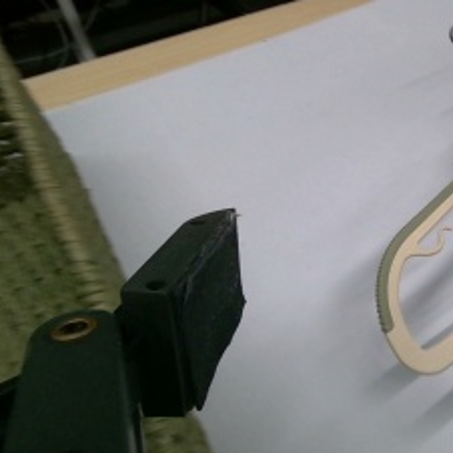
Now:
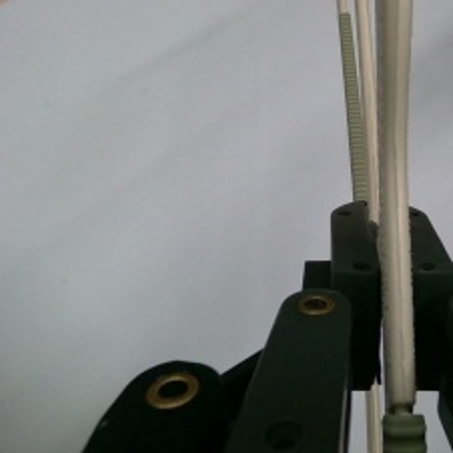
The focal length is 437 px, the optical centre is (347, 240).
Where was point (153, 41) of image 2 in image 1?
[338, 83]
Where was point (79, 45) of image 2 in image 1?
[283, 82]
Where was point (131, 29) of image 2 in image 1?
[323, 74]
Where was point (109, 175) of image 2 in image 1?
[294, 172]
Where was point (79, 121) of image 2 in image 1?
[276, 132]
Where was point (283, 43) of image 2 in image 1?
[446, 91]
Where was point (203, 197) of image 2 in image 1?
[368, 197]
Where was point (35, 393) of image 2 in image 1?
hidden
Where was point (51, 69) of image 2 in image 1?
[261, 96]
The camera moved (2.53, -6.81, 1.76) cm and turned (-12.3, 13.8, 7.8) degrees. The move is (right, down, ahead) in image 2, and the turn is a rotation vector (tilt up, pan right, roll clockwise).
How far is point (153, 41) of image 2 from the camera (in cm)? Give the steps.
Same point in image 1: (338, 83)
Lens distortion: small
Without the rotation = (338, 83) rotated by (12.3, -13.8, -7.8) degrees = (190, -33)
Shift in y = -33 - 41 = -74 px
Pixels from centre = -33 - 240 = -273 px
Depth = (focal length * move down - pixels from centre * move ahead) / shift = (437 * (-6.81) - (-273) * 1.76) / (-74) = (-2975.97 - (-480.48)) / (-74) = -2495.49 / (-74) = 33.7 cm
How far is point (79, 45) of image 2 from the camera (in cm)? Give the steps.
Same point in image 1: (283, 82)
Lens distortion: small
Without the rotation = (283, 82) rotated by (12.3, -13.8, -7.8) degrees = (122, -33)
Shift in y = -33 - 45 = -78 px
Pixels from centre = -33 - 240 = -273 px
Depth = (focal length * move down - pixels from centre * move ahead) / shift = (437 * (-6.81) - (-273) * 1.76) / (-78) = (-2975.97 - (-480.48)) / (-78) = -2495.49 / (-78) = 32.0 cm
